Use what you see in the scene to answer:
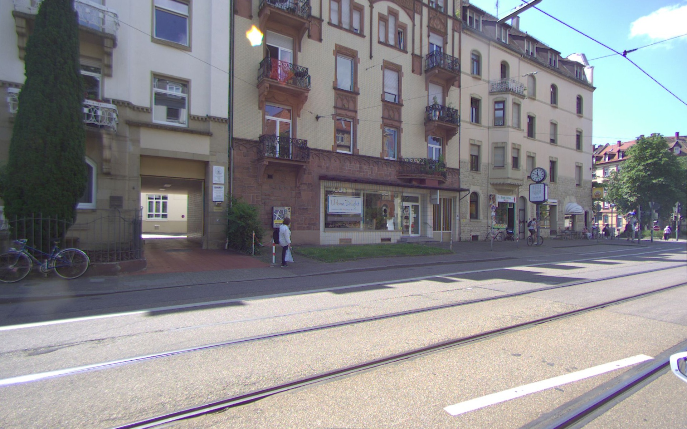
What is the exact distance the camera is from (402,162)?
2262cm

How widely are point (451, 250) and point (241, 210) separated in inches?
389

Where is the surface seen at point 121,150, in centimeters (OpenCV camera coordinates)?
(-893, -256, 1402)

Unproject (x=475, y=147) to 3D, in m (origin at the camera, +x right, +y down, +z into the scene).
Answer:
(9.92, -5.13, 27.04)

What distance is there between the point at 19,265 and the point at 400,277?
909cm

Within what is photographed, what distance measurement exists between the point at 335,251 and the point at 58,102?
926 centimetres

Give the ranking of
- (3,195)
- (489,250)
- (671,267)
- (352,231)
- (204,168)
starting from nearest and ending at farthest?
(3,195)
(671,267)
(204,168)
(489,250)
(352,231)

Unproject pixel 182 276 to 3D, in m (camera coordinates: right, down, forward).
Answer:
(-4.19, 1.48, 9.04)

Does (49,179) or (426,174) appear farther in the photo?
(426,174)

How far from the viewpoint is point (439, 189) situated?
968 inches

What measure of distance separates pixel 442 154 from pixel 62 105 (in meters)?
21.3

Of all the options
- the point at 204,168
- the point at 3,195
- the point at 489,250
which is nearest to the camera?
the point at 3,195

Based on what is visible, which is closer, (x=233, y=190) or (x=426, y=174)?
(x=233, y=190)

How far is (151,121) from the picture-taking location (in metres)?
15.0

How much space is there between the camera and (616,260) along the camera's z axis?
48.4ft

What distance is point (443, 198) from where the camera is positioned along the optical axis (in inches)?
992

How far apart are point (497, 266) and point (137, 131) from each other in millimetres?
14736

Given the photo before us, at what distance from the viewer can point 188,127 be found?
600 inches

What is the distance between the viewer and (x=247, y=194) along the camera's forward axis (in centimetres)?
1714

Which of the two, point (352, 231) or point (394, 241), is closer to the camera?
point (394, 241)

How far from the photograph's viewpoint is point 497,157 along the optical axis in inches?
1080

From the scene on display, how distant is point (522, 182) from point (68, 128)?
30902mm

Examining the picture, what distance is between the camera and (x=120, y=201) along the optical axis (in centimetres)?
1400
